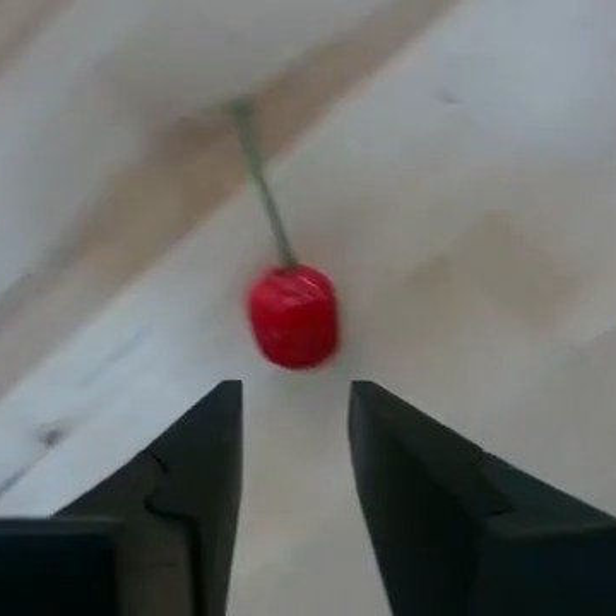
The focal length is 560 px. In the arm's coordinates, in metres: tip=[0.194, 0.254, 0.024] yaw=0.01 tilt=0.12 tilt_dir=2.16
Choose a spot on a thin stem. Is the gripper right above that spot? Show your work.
Thin stem: pixel (272, 213)
Where the gripper would land: (304, 360)
Gap right in the picture ≈ -0.009 m
Gap up in the picture ≈ 0.036 m
Picture right, in the arm's axes = (cos(yaw), sin(yaw)) = (cos(0.01), sin(0.01)) = (1.000, 0.010)
Picture up, in the arm's axes = (-sin(yaw), cos(yaw)) = (-0.010, 1.000)
Move = gap right × picture right + gap up × picture up = -0.009 × (1.000, 0.010) + 0.036 × (-0.010, 1.000) = (-0.009, 0.036) m
Goal = tip + move = (0.194, 0.254) + (-0.009, 0.036) = (0.185, 0.290) m
Distance to move = √((-0.009)² + 0.036²) = 0.037 m
Lined up (within 0.02 m)? 0.037 ≥ 0.02, so no
